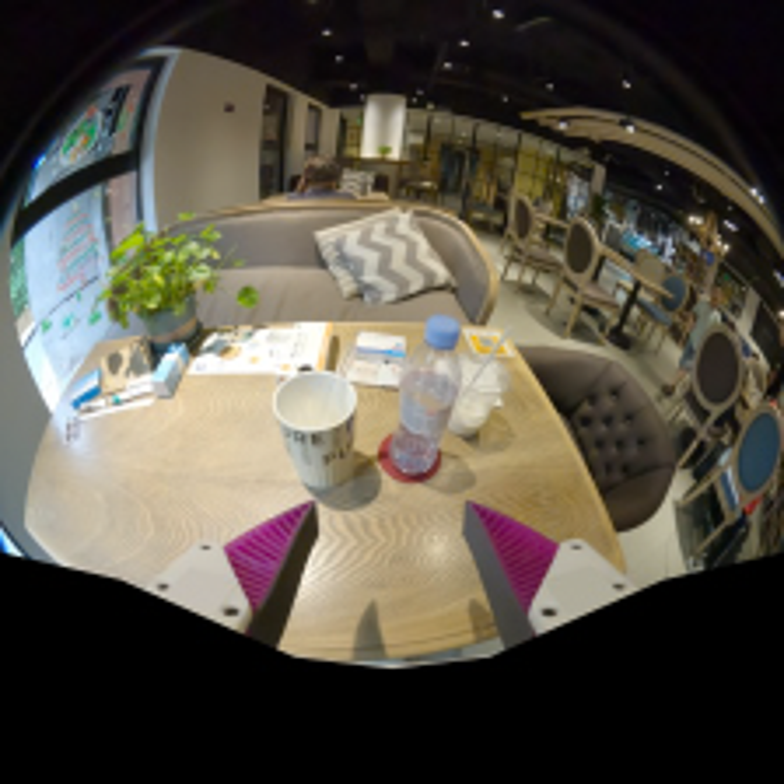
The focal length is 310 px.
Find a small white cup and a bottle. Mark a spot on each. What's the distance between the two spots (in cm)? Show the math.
Small white cup: pixel (313, 411), depth ≈ 36.1 cm
Bottle: pixel (432, 372), depth ≈ 26.7 cm
Offset across the image ≈ 13.7 cm
Depth offset = 36.1 − 26.7 = 9.4 cm
Straight-line distance = √(offset across the image² + depth offset²) = √(13.7² + 9.4²) = 16.6 cm
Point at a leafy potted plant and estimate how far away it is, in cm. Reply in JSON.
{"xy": [155, 278], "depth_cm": 39.5}
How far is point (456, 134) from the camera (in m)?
4.277
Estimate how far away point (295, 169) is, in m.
3.488
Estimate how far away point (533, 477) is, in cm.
41.8
